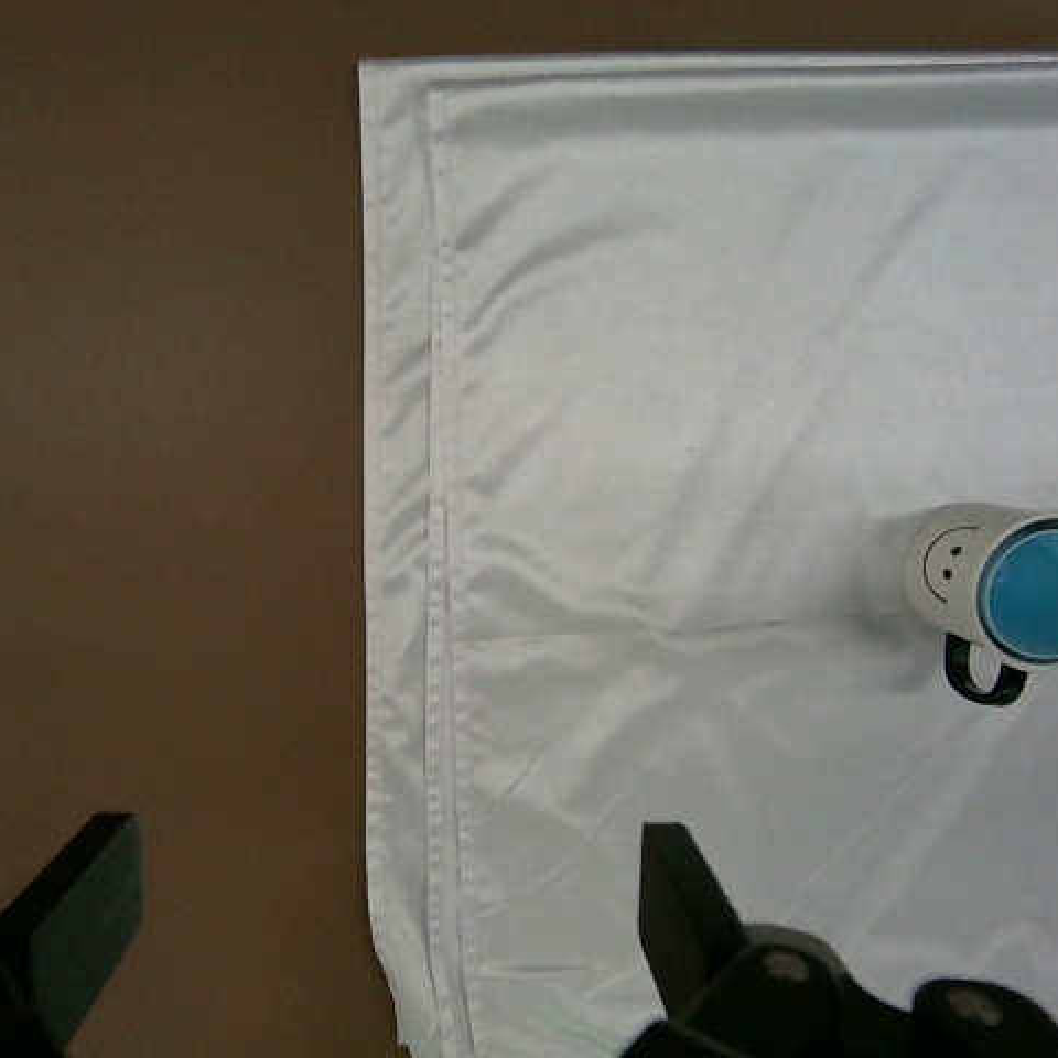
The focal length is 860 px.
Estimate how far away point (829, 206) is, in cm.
53.9
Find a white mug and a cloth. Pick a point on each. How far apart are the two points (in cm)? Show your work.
White mug: at (1023, 585), depth: about 48.7 cm
Cloth: at (710, 318), depth: about 54.9 cm
Gap across the image: about 23.3 cm
Depth gap = 54.9 - 48.7 = 6.2 cm
Distance = sqrt(gap across the image^2 + depth gap^2) = sqrt(23.3^2 + 6.2^2) = 24.1 cm
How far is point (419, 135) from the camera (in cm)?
53.3
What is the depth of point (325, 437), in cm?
56.3
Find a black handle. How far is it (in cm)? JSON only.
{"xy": [1008, 684], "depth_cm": 51.5}
